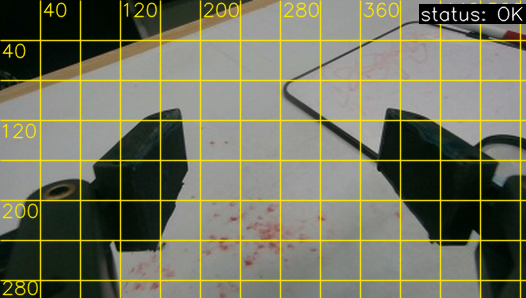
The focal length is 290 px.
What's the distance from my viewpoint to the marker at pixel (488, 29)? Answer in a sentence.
I'd estimate 0.293 m.
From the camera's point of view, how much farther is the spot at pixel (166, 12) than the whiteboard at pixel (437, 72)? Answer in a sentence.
The spot at pixel (166, 12) sits 1.281 m further back.
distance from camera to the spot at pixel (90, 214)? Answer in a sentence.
I'd say 0.064 m.
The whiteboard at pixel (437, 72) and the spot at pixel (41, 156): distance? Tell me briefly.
Close to 0.360 m.
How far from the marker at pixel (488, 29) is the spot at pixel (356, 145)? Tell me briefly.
roughly 0.222 m
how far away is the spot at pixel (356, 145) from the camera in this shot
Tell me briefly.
0.210 m.
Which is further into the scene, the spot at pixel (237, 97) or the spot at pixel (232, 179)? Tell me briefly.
The spot at pixel (237, 97), by depth.
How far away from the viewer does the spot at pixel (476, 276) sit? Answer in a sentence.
I'd estimate 0.141 m.
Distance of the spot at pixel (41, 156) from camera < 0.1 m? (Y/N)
N
